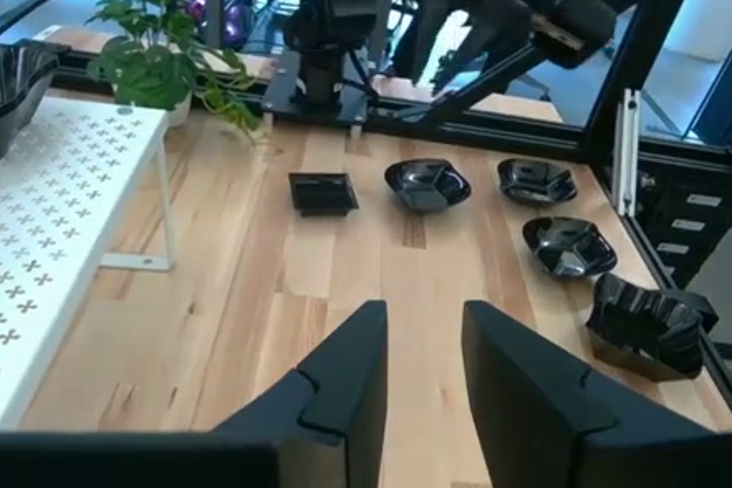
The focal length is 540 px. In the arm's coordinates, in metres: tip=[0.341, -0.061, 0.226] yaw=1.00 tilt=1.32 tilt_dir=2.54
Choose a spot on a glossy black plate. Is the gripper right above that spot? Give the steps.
Glossy black plate: pixel (429, 186)
Spot straight below the gripper: below the image
Gap right in the image ≈ 0.061 m
Gap up in the image ≈ 0.394 m
Image right, in the arm's axes = (cos(yaw), sin(yaw)) = (cos(1.00), sin(1.00)) = (0.540, 0.841)
Image up, in the arm's axes = (-sin(yaw), cos(yaw)) = (-0.841, 0.540)
Move = gap right × image right + gap up × image up = 0.061 × (0.540, 0.841) + 0.394 × (-0.841, 0.540) = (-0.298, 0.264) m
New position = tip + move = (0.341, -0.061) + (-0.298, 0.264) = (0.043, 0.203) m
Distance to move = √((-0.298)² + 0.264²) = 0.398 m
Lined up (within 0.02 m)? 0.398 ≥ 0.02, so no
